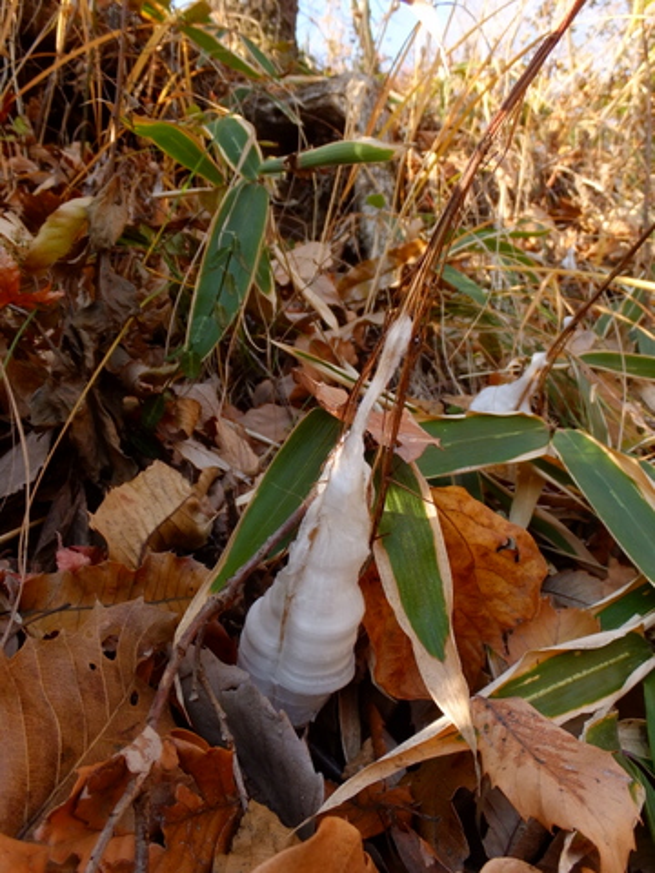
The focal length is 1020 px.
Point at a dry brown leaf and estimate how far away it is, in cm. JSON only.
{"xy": [486, 573], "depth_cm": 44.4}
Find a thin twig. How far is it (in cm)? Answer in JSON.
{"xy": [217, 608], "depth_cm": 37.3}
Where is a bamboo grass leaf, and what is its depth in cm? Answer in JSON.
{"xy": [226, 270], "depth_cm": 53.3}
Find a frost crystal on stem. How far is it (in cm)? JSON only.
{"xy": [322, 575], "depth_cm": 37.7}
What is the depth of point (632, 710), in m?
0.45
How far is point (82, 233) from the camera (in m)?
0.48
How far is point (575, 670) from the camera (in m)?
0.43
